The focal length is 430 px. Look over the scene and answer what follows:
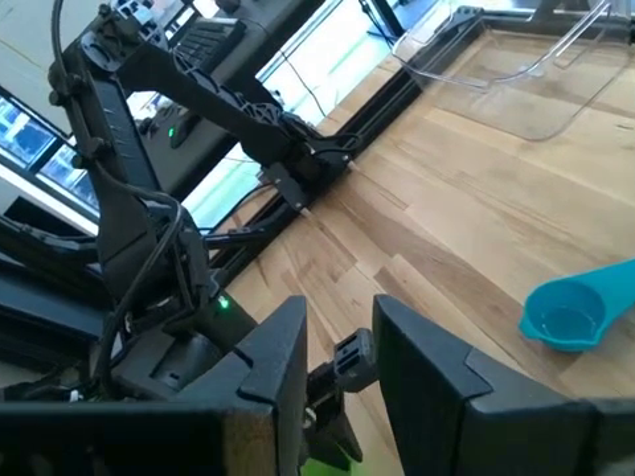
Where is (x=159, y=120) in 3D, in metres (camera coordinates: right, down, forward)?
(-0.492, -0.364, 1.312)

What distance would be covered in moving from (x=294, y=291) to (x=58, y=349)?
2.92 m

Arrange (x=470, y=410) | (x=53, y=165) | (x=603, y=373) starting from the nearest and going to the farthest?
1. (x=470, y=410)
2. (x=603, y=373)
3. (x=53, y=165)

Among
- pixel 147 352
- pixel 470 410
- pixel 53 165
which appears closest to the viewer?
pixel 470 410

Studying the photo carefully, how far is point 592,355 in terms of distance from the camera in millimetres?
357

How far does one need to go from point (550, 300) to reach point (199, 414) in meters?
0.41

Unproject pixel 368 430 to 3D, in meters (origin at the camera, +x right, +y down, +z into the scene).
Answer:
(0.051, 0.195, 0.435)

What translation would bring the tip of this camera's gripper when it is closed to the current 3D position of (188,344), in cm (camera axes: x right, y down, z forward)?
(-9.6, 5.5, 18.5)

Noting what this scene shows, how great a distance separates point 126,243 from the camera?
316 millimetres

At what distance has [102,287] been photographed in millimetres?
647

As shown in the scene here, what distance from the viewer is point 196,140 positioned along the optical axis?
1.07m

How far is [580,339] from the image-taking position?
362mm

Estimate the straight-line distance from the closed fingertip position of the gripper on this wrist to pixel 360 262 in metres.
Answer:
0.47

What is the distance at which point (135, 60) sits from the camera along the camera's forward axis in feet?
1.34

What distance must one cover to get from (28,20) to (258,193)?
270.1 cm

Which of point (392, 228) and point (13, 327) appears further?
point (13, 327)

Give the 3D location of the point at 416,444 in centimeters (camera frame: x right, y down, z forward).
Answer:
(1.8, 3.8, 7.8)

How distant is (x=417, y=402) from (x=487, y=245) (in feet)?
1.42

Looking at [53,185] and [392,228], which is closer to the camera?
[392,228]

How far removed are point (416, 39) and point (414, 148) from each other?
0.751ft

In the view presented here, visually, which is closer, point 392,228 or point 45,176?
point 392,228

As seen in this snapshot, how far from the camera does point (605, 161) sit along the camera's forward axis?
446 millimetres

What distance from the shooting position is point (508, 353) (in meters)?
0.40

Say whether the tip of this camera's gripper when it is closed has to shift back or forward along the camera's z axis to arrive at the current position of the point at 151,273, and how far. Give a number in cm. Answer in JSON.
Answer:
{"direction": "forward", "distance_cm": 19.3}

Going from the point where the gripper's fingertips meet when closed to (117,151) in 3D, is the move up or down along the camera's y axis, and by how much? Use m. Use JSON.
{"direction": "up", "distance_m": 0.088}

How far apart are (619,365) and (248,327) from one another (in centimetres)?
29.4

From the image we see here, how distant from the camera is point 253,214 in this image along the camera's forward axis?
80.8cm
